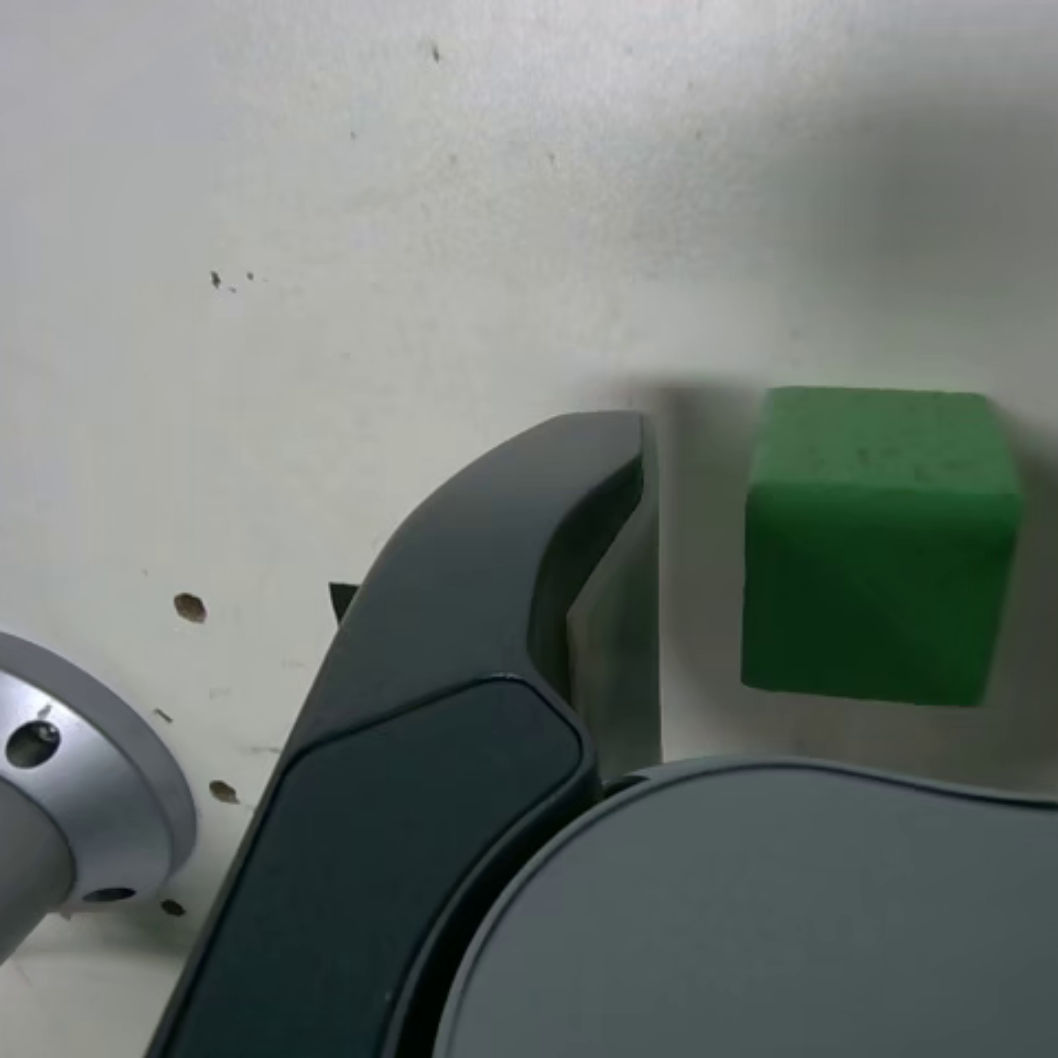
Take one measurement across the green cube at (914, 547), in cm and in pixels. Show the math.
True size: about 3.6 cm
Endpoints: (744, 537), (1015, 553)
Apparent size = sqrt((1015 - 744)^2 + (553 - 537)^2) = 271 px
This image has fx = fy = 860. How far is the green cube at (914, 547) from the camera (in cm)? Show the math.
Depth = focal length * true size / apparent size = 860 * 3.6 / 271 = 11.4 cm
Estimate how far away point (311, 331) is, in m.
0.166
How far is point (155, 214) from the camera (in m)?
0.160
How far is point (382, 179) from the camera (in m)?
0.148
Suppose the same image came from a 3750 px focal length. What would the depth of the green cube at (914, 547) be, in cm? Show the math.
Depth = focal length * true size / apparent size = 3750 * 3.6 / 271 = 49.8 cm
